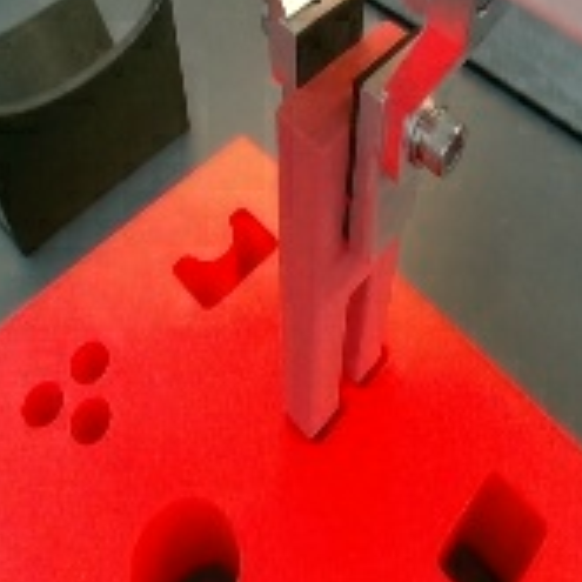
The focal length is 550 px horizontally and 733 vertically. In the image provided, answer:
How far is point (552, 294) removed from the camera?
11.57 inches

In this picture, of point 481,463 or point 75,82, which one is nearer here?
point 481,463

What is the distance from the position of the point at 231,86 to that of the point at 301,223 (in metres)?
0.275

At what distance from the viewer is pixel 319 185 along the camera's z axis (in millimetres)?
122

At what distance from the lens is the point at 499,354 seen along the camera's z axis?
0.906ft

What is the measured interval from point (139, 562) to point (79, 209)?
19.2 centimetres

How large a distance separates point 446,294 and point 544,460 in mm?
111

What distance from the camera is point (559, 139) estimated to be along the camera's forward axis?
0.355m

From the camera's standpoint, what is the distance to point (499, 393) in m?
0.208

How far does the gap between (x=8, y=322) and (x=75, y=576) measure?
90mm

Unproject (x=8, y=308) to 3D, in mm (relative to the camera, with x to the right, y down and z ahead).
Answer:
(-149, 7, 297)

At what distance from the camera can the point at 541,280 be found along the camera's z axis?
0.299m

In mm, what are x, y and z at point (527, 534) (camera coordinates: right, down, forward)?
(85, 65, 192)

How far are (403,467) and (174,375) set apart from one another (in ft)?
0.296

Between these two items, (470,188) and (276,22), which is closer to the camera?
(276,22)

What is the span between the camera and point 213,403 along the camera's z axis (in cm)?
20.8

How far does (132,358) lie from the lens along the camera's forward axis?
218 millimetres

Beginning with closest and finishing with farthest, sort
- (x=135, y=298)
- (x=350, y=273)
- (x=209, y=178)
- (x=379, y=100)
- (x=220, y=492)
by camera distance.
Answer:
(x=379, y=100), (x=350, y=273), (x=220, y=492), (x=135, y=298), (x=209, y=178)

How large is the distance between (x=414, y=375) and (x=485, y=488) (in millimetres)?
40

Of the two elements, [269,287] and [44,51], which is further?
[44,51]

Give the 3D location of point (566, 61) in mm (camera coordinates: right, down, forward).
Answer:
(181, -113, 357)

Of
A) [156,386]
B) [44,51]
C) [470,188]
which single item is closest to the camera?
[156,386]

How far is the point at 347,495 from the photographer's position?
7.45 inches
